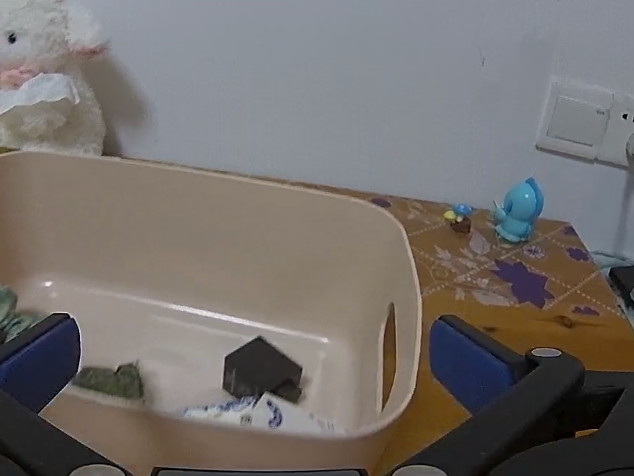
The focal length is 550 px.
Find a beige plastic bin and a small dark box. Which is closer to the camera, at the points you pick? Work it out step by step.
Beige plastic bin: pixel (174, 265), depth ≈ 40.1 cm
Small dark box: pixel (259, 368), depth ≈ 32.9 cm
Comparison: 32.9 < 40.1
Answer: small dark box
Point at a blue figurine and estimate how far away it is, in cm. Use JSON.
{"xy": [520, 209], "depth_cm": 54.8}
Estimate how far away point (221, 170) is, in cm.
66.0
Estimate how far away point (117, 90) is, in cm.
63.2
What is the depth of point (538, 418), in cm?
7.0
